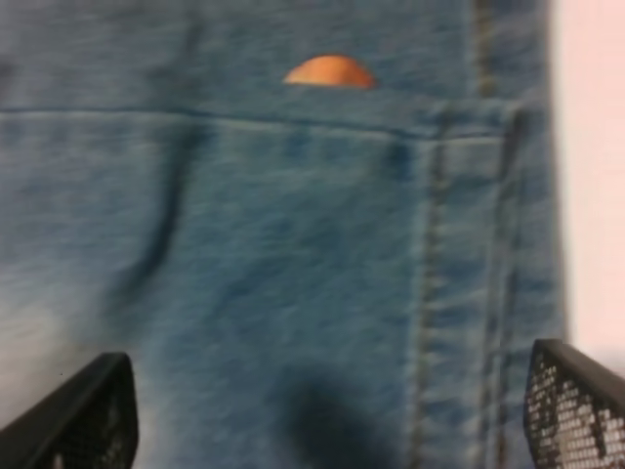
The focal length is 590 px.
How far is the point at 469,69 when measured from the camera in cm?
17.1

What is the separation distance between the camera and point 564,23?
6.54 inches

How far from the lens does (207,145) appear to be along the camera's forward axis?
0.18 m

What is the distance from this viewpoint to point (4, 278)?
0.19 m

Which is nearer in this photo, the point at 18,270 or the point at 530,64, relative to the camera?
the point at 530,64

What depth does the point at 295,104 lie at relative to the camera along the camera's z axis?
7.08 inches

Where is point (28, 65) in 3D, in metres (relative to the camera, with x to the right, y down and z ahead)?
(-0.092, -0.055, 0.194)

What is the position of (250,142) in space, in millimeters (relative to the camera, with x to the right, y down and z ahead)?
(-20, -29, 182)

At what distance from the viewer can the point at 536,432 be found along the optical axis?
112mm

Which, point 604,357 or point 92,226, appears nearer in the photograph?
point 604,357

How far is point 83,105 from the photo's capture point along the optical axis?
19.3 cm

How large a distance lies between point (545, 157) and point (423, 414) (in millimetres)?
81

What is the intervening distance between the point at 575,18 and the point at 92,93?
14.6 centimetres

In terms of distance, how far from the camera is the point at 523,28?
16.8 cm

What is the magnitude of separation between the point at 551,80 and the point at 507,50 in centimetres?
1.5

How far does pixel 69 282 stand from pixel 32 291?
0.01 metres

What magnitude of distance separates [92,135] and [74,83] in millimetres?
18

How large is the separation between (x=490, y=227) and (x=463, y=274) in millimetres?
15

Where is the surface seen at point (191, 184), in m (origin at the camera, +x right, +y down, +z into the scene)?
(-0.038, -0.016, 0.186)

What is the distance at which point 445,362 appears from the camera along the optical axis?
17.1 centimetres
